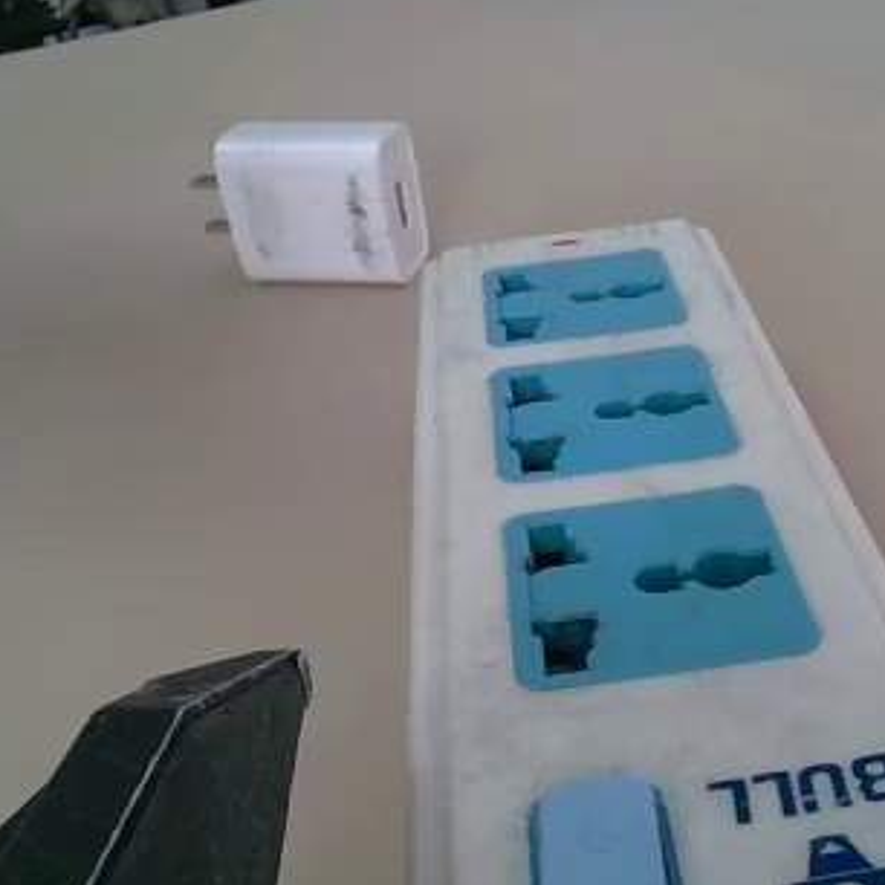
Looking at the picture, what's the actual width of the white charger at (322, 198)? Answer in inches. 1.9 inches wide.
